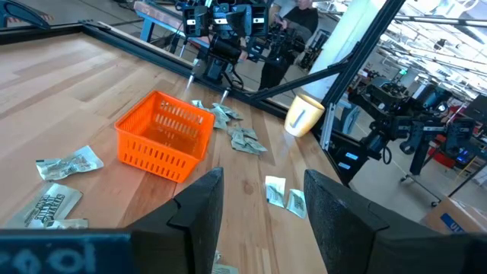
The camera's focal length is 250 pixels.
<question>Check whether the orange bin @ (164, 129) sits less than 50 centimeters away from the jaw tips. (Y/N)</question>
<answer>Y</answer>
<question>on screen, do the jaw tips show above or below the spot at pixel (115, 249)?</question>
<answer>above</answer>
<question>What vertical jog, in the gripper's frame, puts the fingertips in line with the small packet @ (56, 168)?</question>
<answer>6.8 centimeters down</answer>
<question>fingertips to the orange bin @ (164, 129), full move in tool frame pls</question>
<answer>15.2 centimeters left; 7.4 centimeters down; 31.4 centimeters forward</answer>
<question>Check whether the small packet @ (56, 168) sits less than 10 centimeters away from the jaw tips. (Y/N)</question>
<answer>N</answer>
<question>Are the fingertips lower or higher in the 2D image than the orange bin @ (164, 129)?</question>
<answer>lower</answer>
